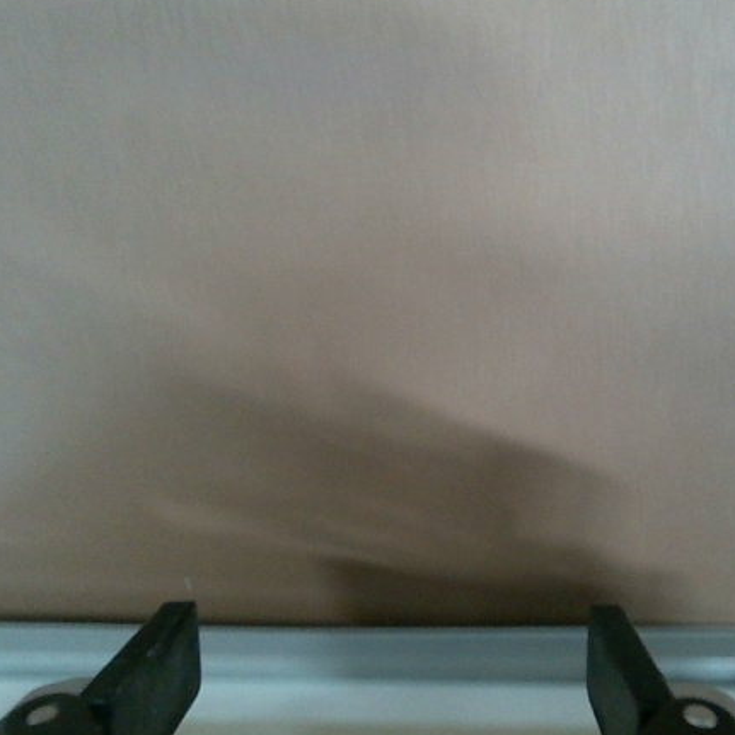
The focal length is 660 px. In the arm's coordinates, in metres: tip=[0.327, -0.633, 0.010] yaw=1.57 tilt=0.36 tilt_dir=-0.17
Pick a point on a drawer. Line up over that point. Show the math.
Drawer: at (398, 653)
Where the gripper would land: (401, 585)
Error right in the picture ≈ -0.001 m
Error up in the picture ≈ -0.018 m
Picture right, in the arm's axes = (cos(yaw), sin(yaw)) = (cos(1.57), sin(1.57)) = (0.001, 1.000)
Picture up, in the arm's axes = (-sin(yaw), cos(yaw)) = (-1.000, 0.001)
Move = error right × picture right + error up × picture up = -0.001 × (0.001, 1.000) + (-0.018) × (-1.000, 0.001) = (0.018, -0.001) m
Target = tip + move = (0.327, -0.633) + (0.018, -0.001) = (0.345, -0.634) m
Distance to move = √(0.018² + (-0.001)²) = 0.018 m
Lined up to begin with (within 0.02 m)? 0.018 < 0.02, so yes
